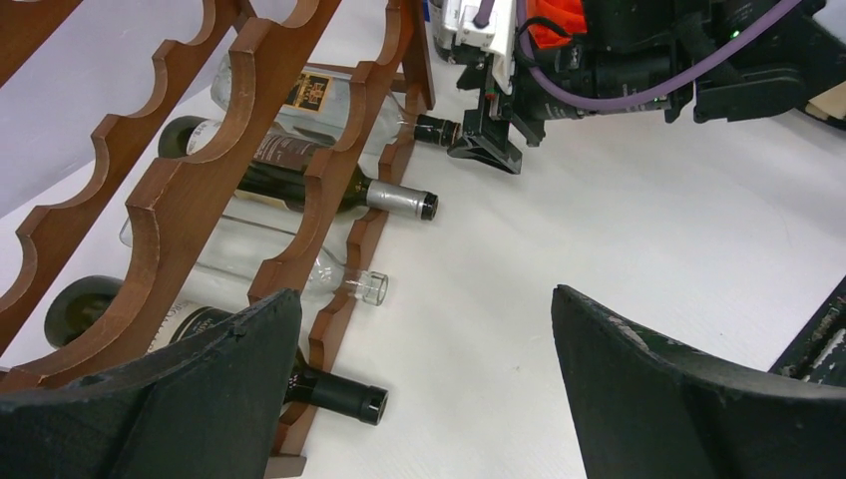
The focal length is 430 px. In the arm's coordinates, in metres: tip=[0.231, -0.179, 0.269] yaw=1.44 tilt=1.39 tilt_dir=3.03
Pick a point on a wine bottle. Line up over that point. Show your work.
Wine bottle: pixel (356, 399)
Where the gripper would land: (467, 405)
Gap right in the picture ≈ -0.087 m
Gap up in the picture ≈ 0.001 m
Picture right, in the arm's axes = (cos(yaw), sin(yaw)) = (cos(1.44), sin(1.44)) = (0.130, 0.991)
Picture up, in the arm's axes = (-sin(yaw), cos(yaw)) = (-0.991, 0.130)
Move = gap right × picture right + gap up × picture up = -0.087 × (0.130, 0.991) + 0.001 × (-0.991, 0.130) = (-0.012, -0.086) m
New position = tip + move = (0.231, -0.179) + (-0.012, -0.086) = (0.219, -0.265) m
Distance to move = √((-0.012)² + (-0.086)²) = 0.087 m
Already lined up (within 0.02 m)? 0.087 ≥ 0.02, so no
